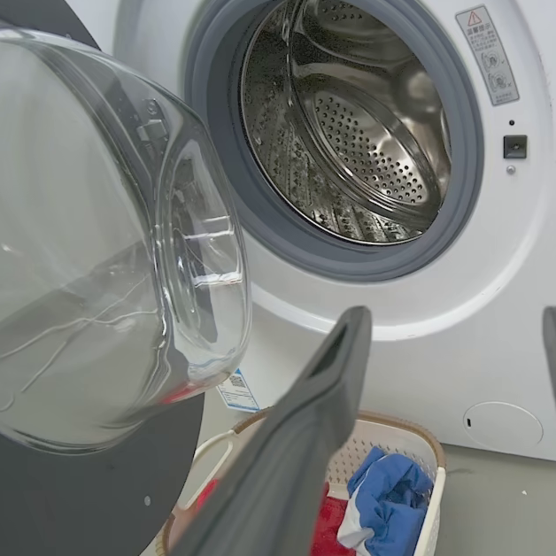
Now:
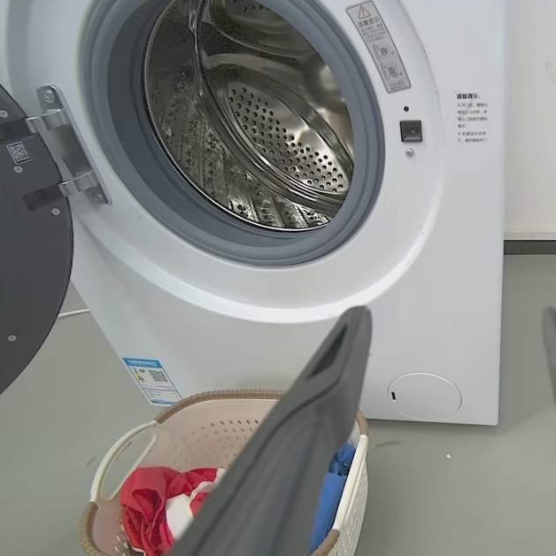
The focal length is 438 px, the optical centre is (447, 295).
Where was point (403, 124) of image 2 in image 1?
[506, 139]
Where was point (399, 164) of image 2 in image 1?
[499, 180]
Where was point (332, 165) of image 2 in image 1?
[412, 175]
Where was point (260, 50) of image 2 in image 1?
[349, 60]
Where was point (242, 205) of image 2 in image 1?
[323, 215]
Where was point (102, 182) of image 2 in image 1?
[196, 191]
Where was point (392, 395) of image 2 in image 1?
[468, 422]
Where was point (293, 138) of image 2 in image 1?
[375, 148]
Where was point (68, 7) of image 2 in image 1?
[174, 16]
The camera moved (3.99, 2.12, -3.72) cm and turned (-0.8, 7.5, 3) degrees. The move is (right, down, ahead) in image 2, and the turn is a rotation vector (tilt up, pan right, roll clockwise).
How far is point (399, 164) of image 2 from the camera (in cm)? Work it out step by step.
Same point in image 1: (499, 180)
Lens distortion: small
Without the rotation = (499, 180) rotated by (0.8, -7.5, -3) degrees = (435, 173)
Disparity in x = 435 − 399 = 36 px
Pixels from centre = 435 − 447 = -12 px
Depth = (focal length × move right − pixels from centre × move ahead) / disparity = (438 × 3.99 − (-12) × (-3.72)) / 36 = (1747.62 − 44.64) / 36 = 1702.98 / 36 = 47.3 cm
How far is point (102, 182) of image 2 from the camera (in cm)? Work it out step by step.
Same point in image 1: (196, 191)
Lens distortion: too large to triangulate
Estimated depth ≈ 53.2 cm
